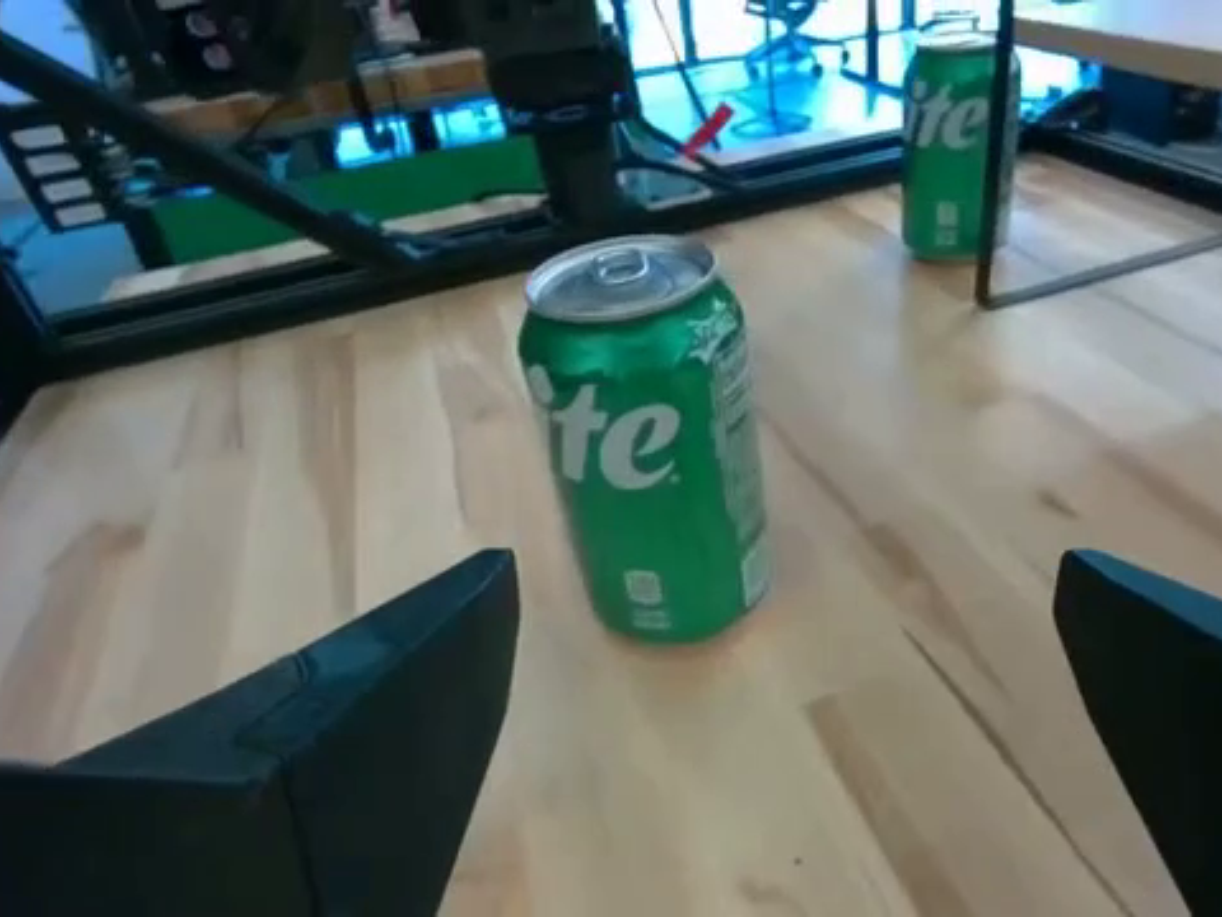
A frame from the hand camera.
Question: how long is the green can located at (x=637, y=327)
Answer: 0.126 metres

